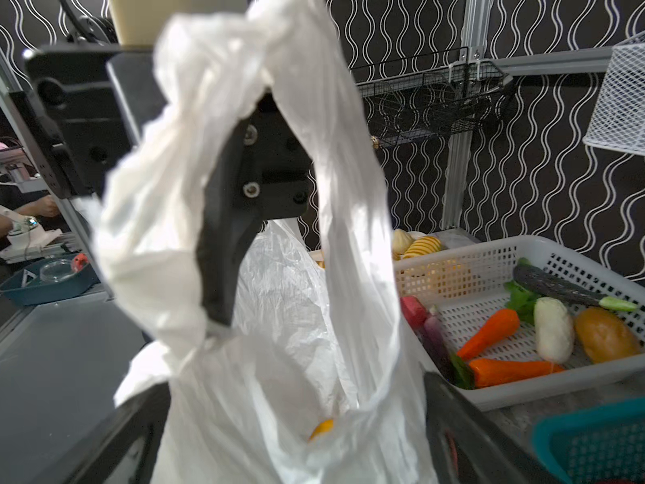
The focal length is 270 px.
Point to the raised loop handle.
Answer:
(236, 50)

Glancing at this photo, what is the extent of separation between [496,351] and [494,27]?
640 mm

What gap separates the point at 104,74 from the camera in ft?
0.262

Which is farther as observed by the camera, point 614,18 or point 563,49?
point 563,49

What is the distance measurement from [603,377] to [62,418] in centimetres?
78.8

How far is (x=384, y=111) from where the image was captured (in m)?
0.703

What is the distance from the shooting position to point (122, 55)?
0.075 m

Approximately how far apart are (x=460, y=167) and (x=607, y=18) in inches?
14.53

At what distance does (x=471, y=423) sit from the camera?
0.250 ft

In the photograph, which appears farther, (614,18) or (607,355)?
(614,18)

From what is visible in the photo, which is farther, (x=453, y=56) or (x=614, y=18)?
(x=453, y=56)

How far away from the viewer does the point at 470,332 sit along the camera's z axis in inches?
20.62

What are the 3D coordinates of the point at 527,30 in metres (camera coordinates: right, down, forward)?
(0.402, -0.394, 0.572)

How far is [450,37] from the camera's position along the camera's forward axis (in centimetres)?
66.5

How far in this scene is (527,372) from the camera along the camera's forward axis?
42.7 centimetres

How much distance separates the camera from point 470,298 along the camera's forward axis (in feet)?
1.925

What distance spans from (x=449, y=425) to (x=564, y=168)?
66.8cm

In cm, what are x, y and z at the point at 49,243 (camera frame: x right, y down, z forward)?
(-111.2, 0.5, 98.1)
